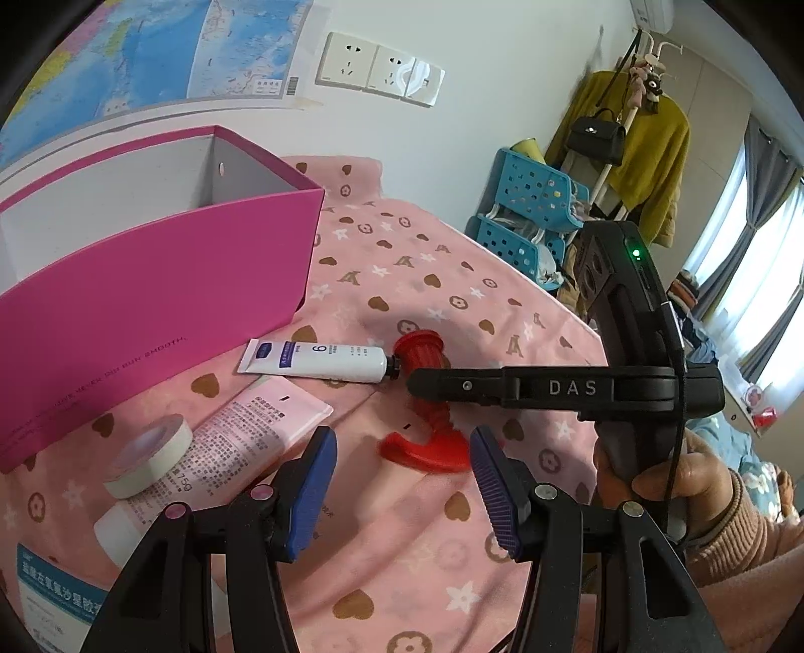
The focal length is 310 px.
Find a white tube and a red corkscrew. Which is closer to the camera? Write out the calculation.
White tube: at (312, 359), depth ≈ 18.6 cm
Red corkscrew: at (420, 349), depth ≈ 20.9 cm
Comparison: 18.6 < 20.9
Answer: white tube
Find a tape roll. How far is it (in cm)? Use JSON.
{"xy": [148, 455], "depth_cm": 9.6}
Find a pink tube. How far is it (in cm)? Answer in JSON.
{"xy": [236, 437], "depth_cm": 13.3}
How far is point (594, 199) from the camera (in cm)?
82.7
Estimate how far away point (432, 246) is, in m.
0.38
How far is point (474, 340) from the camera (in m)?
0.27
